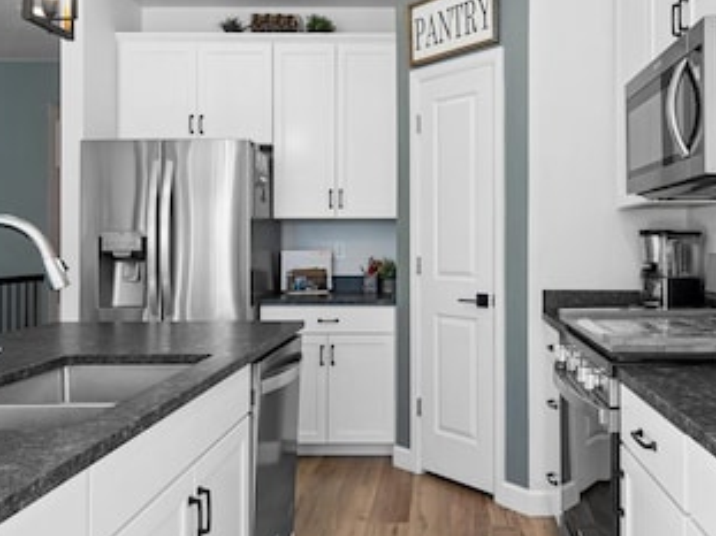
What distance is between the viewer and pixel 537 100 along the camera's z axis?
303 centimetres

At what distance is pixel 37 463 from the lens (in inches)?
43.1

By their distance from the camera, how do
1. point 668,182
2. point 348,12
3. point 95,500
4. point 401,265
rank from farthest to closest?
point 348,12 > point 401,265 > point 668,182 > point 95,500

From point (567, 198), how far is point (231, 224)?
6.19 feet

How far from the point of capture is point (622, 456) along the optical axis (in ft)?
5.53

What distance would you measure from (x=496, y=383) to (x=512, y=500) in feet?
1.70

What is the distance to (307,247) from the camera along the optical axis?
4772 millimetres

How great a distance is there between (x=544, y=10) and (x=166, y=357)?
2.17 meters

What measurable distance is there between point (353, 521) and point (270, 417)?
106 centimetres

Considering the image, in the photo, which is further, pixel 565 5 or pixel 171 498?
pixel 565 5

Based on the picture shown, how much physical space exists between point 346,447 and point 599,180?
2.12 meters

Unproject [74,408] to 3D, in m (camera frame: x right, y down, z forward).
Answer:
(-0.64, 0.32, 1.74)

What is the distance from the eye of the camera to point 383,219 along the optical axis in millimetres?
4496

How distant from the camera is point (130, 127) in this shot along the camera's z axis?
14.6ft

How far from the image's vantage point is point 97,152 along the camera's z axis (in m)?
4.06

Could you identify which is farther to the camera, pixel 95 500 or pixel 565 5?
pixel 565 5

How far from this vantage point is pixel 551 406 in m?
3.00

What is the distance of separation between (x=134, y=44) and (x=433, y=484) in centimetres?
309

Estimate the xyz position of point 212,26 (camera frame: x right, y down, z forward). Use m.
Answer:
(-0.94, -1.61, 4.73)

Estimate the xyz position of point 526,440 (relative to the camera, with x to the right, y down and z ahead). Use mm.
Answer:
(760, 767, 3116)

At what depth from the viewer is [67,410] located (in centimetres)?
175

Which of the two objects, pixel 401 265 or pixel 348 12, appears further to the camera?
pixel 348 12

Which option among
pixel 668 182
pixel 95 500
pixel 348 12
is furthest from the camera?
pixel 348 12
